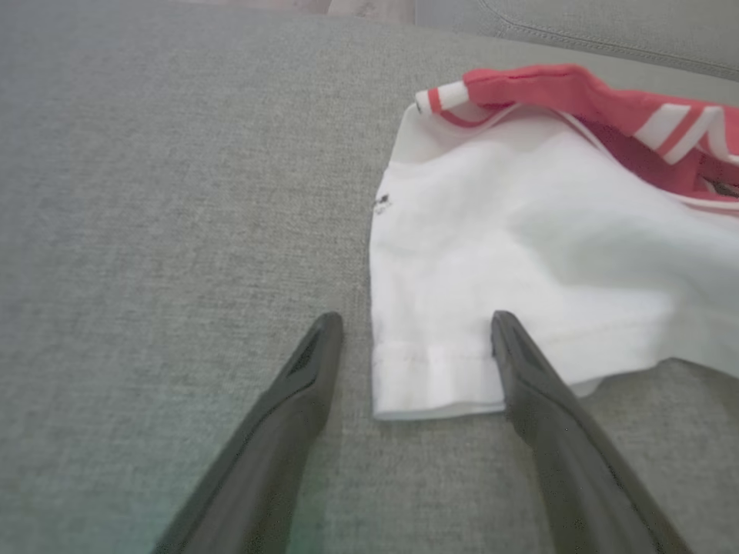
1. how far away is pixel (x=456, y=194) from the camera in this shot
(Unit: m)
0.116
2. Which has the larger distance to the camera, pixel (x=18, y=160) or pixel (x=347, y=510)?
pixel (x=18, y=160)
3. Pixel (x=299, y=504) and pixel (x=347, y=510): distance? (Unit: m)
0.010
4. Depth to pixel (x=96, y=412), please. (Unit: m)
0.088
